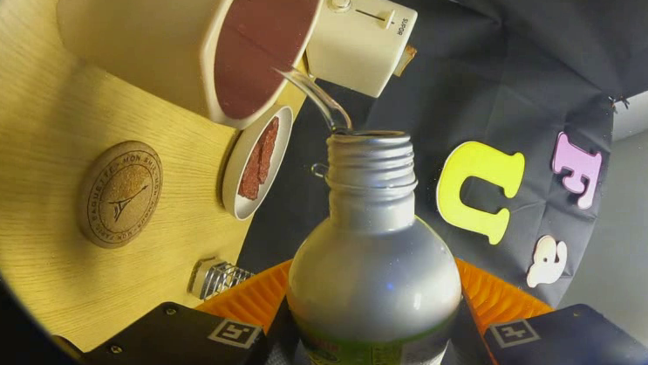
Please compute the straight-line distance between pixel (x=318, y=200) and the silver bottle at (x=373, y=284). No need to be exact. Reply in plain English.

The silver bottle at (x=373, y=284) lies at a distance from pixel (x=318, y=200) of about 59 centimetres.

From where the camera is, is pixel (x=318, y=200) the more distant one compared to the silver bottle at (x=373, y=284)?

yes

Which has the larger distance to the camera, pixel (x=486, y=58) or pixel (x=134, y=109)? Reply in plain English.

Looking at pixel (x=486, y=58) and pixel (x=134, y=109), the one further back is pixel (x=486, y=58).

